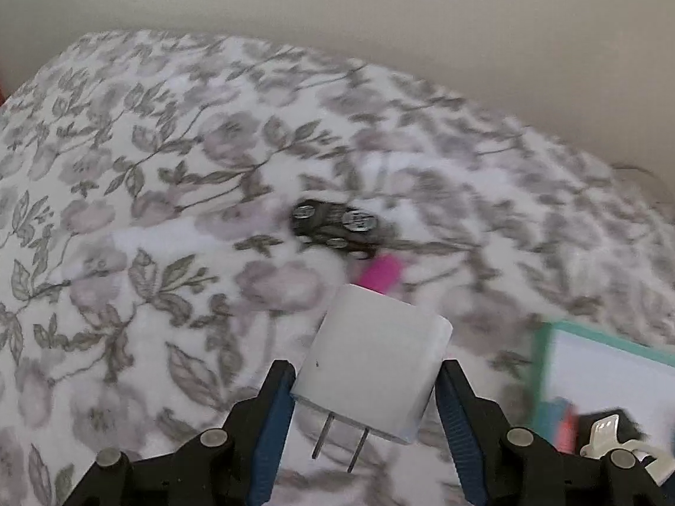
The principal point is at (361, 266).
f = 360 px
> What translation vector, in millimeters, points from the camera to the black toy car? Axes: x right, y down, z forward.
(-17, -37, 262)
